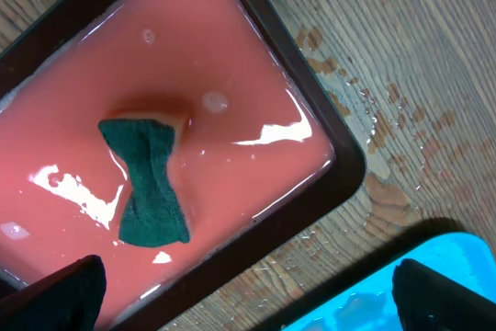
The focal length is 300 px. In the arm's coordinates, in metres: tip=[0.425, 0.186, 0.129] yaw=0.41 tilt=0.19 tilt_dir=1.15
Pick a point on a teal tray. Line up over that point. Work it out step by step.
Teal tray: at (452, 267)
Where the gripper would land: (224, 155)
Offset right in the picture: about 0.216 m
Offset up in the picture: about -0.117 m
Picture right, in the arm's axes = (cos(yaw), sin(yaw)) = (cos(0.41), sin(0.41)) = (0.917, 0.399)
Picture up, in the arm's axes = (-sin(yaw), cos(yaw)) = (-0.399, 0.917)
Move = offset right * picture right + offset up * picture up = 0.216 * (0.917, 0.399) + (-0.117) * (-0.399, 0.917) = (0.245, -0.021) m
Target = tip + move = (0.425, 0.186) + (0.245, -0.021) = (0.670, 0.165) m
Distance to move = sqrt(0.245^2 + (-0.021)^2) = 0.246 m
Lined up to begin with (within 0.02 m)? 0.246 >= 0.02, so no
